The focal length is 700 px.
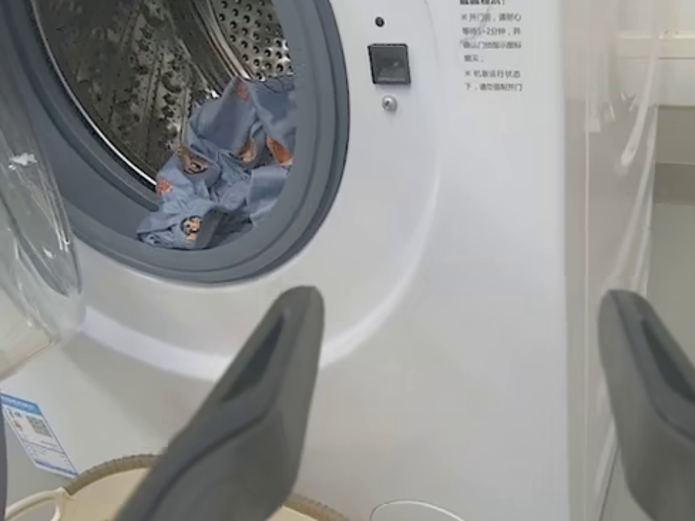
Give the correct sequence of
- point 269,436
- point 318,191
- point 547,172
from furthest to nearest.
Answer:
point 318,191
point 547,172
point 269,436

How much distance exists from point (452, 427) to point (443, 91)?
0.24 meters

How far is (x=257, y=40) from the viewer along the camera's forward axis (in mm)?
881

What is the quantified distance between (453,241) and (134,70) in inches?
22.02

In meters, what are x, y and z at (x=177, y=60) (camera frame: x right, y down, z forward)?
(-0.203, -0.241, 0.868)

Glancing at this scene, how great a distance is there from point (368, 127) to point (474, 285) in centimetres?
11.4

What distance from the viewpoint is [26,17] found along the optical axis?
60.2cm

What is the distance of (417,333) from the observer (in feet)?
1.50

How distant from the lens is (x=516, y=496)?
1.629 feet

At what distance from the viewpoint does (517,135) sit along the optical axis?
0.35 m

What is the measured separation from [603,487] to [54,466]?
59.0cm

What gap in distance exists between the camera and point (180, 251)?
0.56 meters

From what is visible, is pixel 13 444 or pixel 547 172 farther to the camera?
pixel 13 444

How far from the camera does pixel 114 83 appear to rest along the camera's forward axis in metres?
0.80

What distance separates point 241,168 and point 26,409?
1.186ft

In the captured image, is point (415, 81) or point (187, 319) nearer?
point (415, 81)

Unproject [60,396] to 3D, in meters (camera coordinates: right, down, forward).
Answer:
(-0.278, 0.133, 0.721)

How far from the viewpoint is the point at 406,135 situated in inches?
15.99

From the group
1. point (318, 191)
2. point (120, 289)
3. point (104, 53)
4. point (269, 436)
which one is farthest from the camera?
point (104, 53)

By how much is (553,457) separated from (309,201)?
23.8 centimetres

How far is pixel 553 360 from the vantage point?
419 millimetres

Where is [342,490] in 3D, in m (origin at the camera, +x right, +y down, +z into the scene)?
(-0.004, 0.192, 0.590)

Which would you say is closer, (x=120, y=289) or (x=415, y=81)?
(x=415, y=81)
